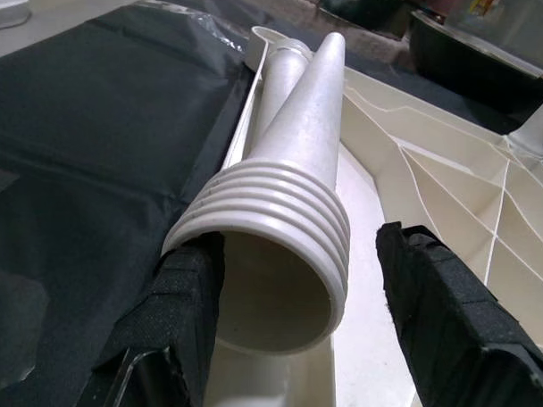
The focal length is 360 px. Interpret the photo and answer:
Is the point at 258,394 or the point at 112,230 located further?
the point at 112,230

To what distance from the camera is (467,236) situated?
8.86 inches

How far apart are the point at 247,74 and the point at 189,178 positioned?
7.36 inches

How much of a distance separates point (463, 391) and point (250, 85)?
0.311 meters

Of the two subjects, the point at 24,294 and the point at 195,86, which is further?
the point at 195,86

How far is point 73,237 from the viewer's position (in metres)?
0.149

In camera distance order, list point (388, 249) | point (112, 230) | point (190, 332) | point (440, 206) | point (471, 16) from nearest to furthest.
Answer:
point (190, 332) → point (388, 249) → point (112, 230) → point (440, 206) → point (471, 16)

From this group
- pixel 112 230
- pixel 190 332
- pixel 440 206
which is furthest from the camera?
pixel 440 206

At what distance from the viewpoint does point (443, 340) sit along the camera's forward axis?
0.070m

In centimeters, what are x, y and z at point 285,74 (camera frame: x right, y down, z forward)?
(1.1, -9.8, 27.7)

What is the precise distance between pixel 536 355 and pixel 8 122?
226mm

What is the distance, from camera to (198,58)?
1.106 ft

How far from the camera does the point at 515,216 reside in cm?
27.5

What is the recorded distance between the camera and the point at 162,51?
319mm

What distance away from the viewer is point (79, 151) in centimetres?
18.8

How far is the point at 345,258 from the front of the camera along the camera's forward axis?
0.313ft

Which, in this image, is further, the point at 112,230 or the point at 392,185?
the point at 392,185

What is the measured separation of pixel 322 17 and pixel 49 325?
990mm

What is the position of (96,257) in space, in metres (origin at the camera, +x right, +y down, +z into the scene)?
(-0.071, 0.022, 0.146)

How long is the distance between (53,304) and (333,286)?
0.329ft

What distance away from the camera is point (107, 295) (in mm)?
136

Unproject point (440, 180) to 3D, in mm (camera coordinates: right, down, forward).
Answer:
(133, -18, 286)
